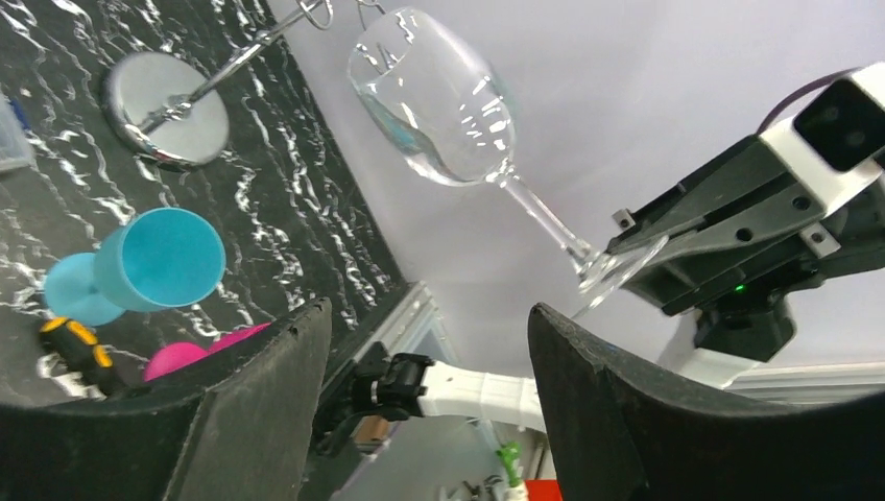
Question: is the gripper right of the screwdriver
Answer: yes

Question: Forward gap along the tool axis between gripper tips and the screwdriver? Measure in mm. Reply in plain English.
Answer: Approximately 118mm.

